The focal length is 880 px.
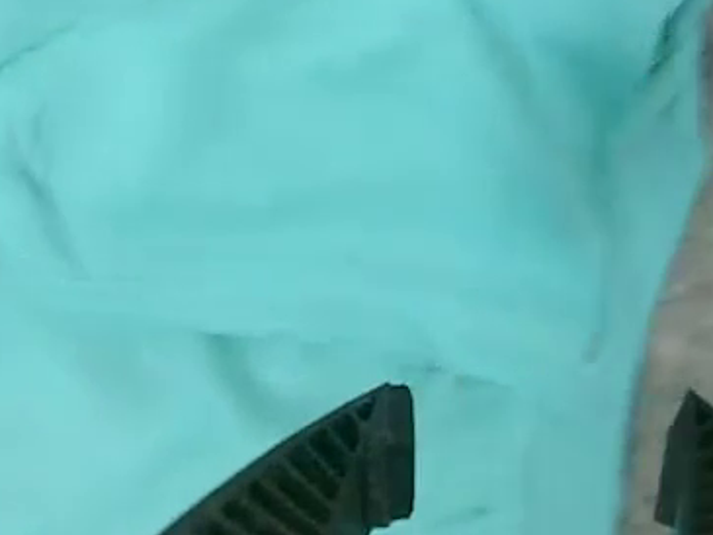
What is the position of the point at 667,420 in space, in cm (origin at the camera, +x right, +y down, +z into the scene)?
(6.9, 3.4, 19.0)

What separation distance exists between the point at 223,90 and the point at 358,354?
0.06 metres

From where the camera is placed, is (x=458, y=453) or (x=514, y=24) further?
(x=458, y=453)

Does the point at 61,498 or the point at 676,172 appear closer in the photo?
the point at 676,172

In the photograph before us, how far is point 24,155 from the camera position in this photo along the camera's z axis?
19.0 cm

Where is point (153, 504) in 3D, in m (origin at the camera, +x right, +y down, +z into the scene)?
(-0.044, 0.052, 0.201)

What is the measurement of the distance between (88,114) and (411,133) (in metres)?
0.07

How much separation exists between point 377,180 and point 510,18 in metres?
0.04

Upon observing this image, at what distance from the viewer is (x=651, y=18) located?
16.4 centimetres

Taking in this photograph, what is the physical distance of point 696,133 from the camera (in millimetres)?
174

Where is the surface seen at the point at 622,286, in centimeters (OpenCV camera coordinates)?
(5.6, 0.4, 18.2)

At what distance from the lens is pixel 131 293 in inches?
7.54

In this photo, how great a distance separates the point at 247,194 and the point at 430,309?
0.04 meters

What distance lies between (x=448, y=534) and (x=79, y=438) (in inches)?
3.28

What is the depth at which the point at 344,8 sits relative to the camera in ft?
0.57

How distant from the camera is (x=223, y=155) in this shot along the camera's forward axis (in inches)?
7.18

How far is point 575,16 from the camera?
6.58 inches

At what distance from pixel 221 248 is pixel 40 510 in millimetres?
70

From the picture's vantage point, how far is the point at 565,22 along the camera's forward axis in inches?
6.61

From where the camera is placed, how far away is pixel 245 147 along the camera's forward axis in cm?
18.2

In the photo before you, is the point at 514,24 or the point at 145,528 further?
the point at 145,528
